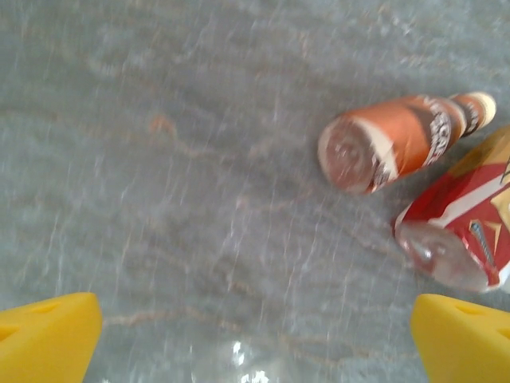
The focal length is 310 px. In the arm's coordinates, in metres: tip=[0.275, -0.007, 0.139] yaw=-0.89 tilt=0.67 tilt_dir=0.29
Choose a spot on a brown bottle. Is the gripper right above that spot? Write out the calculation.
Brown bottle: pixel (398, 139)
Spot straight below the gripper: (204, 271)
Error right in the image ≈ 0.114 m
Error up in the image ≈ 0.082 m
Image right, in the arm's axes = (cos(yaw), sin(yaw)) = (cos(-0.89), sin(-0.89)) = (0.629, -0.777)
Image up, in the arm's axes = (-sin(yaw), cos(yaw)) = (0.777, 0.629)
Move = error right × image right + error up × image up = 0.114 × (0.629, -0.777) + 0.082 × (0.777, 0.629) = (0.135, -0.037) m
New position = tip + move = (0.275, -0.007) + (0.135, -0.037) = (0.410, -0.044) m
Distance to move = √(0.135² + (-0.037)²) = 0.140 m
Lined up (within 0.02 m)? 0.140 ≥ 0.02, so no
